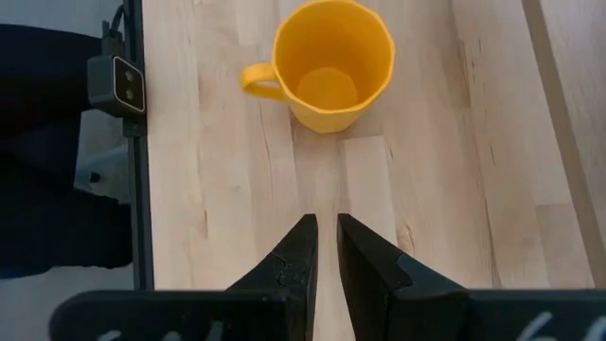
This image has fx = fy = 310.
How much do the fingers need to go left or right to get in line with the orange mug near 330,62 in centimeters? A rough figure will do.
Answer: 2 cm right
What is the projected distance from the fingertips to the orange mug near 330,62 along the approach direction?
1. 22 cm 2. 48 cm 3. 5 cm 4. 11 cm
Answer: 1. 22 cm
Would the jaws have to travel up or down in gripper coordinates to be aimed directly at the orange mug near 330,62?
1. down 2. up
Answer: 2. up
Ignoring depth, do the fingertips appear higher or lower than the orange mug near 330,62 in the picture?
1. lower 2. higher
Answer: 1. lower
